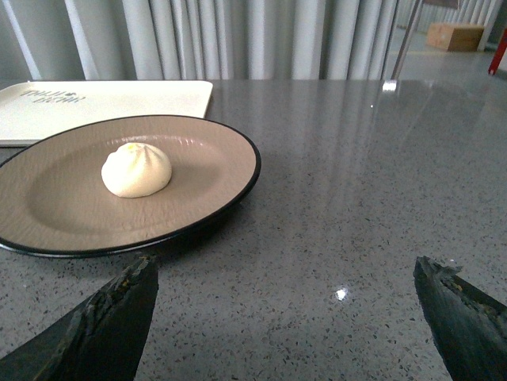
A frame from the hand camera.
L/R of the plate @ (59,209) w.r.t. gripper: left
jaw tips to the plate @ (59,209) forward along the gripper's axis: 13.4 centimeters
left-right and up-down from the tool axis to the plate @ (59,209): left 16.4 centimeters; down 6.6 centimeters
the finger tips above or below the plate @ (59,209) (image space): below
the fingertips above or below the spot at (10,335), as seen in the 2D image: above
